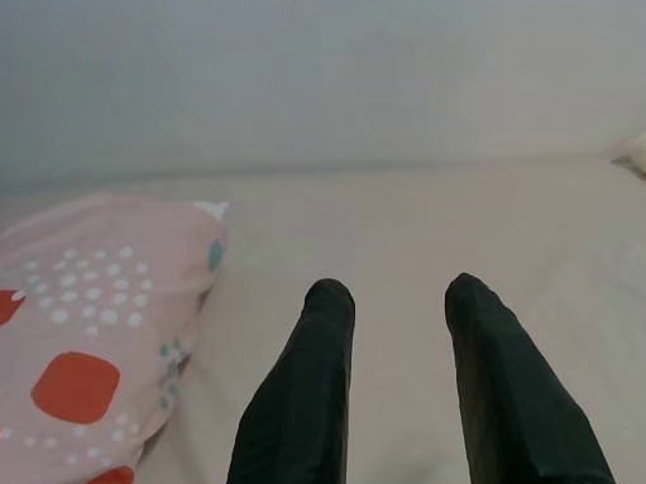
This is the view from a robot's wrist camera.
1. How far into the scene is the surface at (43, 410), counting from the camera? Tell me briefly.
The depth is 41.2 cm.
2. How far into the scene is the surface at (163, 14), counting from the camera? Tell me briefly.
The depth is 80.8 cm.
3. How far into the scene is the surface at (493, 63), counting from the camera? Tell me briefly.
The depth is 86.9 cm.
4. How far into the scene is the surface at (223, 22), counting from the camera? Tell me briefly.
The depth is 81.5 cm.
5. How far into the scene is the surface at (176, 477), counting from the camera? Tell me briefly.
The depth is 48.8 cm.
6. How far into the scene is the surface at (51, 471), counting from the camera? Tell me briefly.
The depth is 38.5 cm.
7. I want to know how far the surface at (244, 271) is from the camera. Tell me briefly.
The camera is 72.7 cm from the surface at (244, 271).
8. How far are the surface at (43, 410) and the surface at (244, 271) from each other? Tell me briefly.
It's about 34.3 cm.
